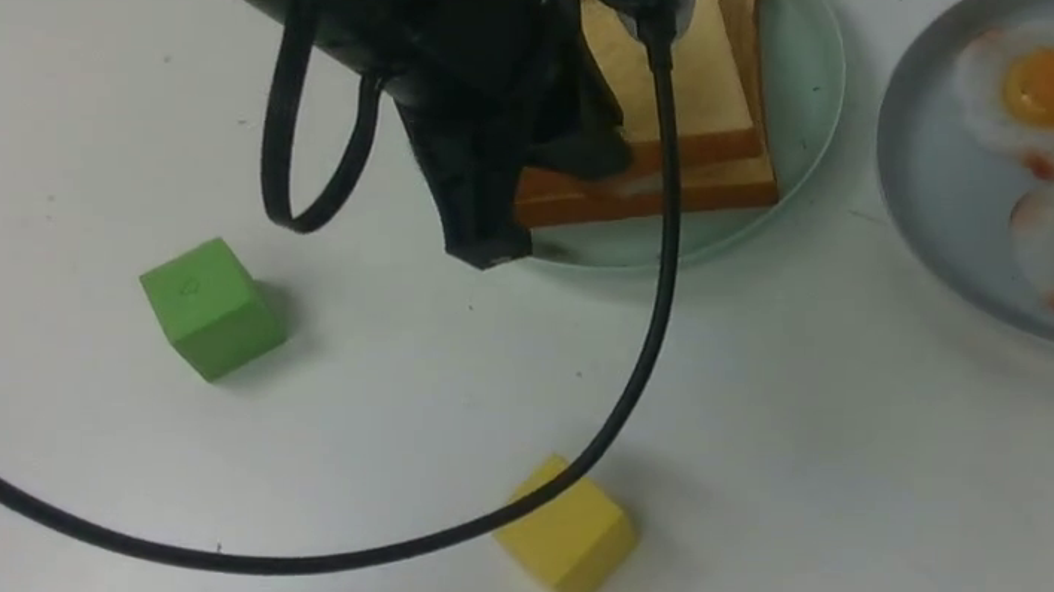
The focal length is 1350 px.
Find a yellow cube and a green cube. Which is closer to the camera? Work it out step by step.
Yellow cube: at (564, 539), depth ≈ 45.3 cm
Green cube: at (207, 308), depth ≈ 50.3 cm
Comparison: 45.3 < 50.3
Closer: yellow cube
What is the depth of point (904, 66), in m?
0.561
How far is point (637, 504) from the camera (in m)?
0.496
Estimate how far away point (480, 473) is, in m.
0.506
